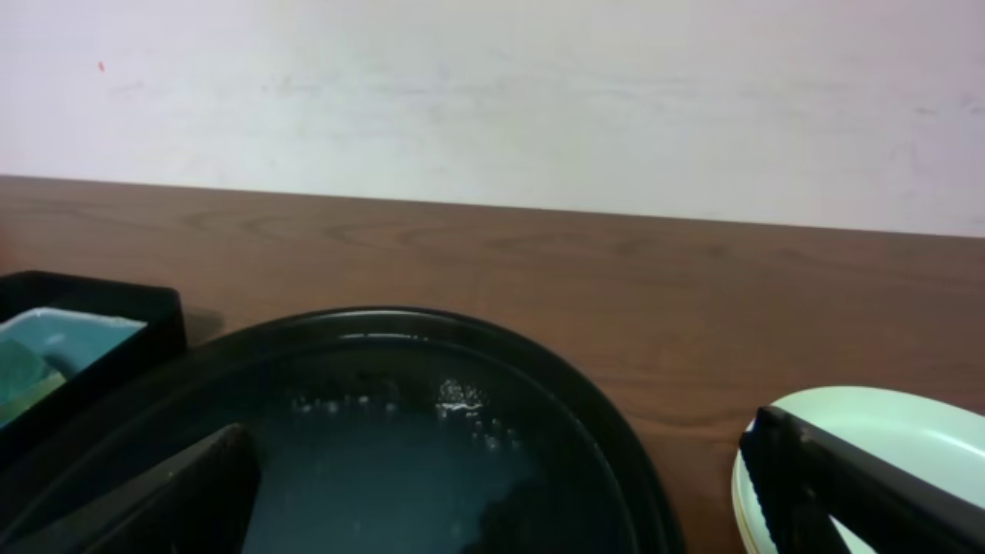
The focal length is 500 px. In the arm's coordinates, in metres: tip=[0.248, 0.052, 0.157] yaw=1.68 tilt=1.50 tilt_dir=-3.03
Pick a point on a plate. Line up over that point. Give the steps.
Plate: at (911, 430)
Where the gripper would land: below the picture
Offset right in the picture: about 0.236 m
Offset up in the picture: about 0.139 m
Picture right, in the arm's axes = (cos(yaw), sin(yaw)) = (cos(1.68), sin(1.68)) = (-0.109, 0.994)
Picture up, in the arm's axes = (-sin(yaw), cos(yaw)) = (-0.994, -0.109)
Move = offset right * picture right + offset up * picture up = 0.236 * (-0.109, 0.994) + 0.139 * (-0.994, -0.109) = (-0.164, 0.219) m
Goal = tip + move = (0.248, 0.052) + (-0.164, 0.219) = (0.084, 0.271) m
Length of the move = sqrt((-0.164)^2 + 0.219^2) = 0.274 m
Lined up already (within 0.02 m)? 0.274 >= 0.02, so no
